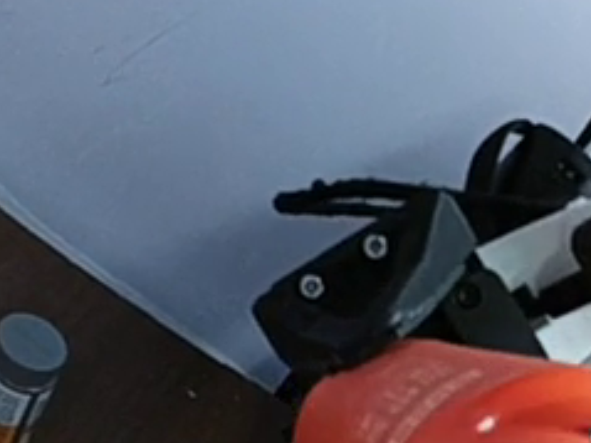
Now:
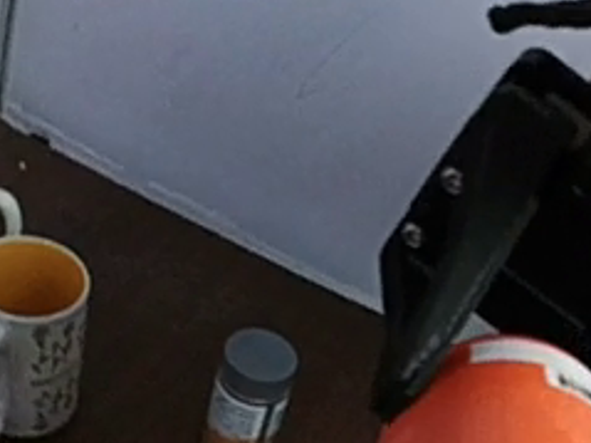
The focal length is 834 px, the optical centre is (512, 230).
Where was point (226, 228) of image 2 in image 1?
[9, 204]
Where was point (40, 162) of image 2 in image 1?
out of view
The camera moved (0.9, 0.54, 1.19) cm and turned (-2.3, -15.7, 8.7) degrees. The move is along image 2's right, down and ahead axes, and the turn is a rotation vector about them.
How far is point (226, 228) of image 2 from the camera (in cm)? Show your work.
Same point in image 1: (9, 204)
Lens distortion: too large to triangulate
Depth by eye ≈ 87.7 cm
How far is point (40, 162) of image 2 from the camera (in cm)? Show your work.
Same point in image 1: out of view, so can't triangulate
Depth by eye ≈ 78.0 cm
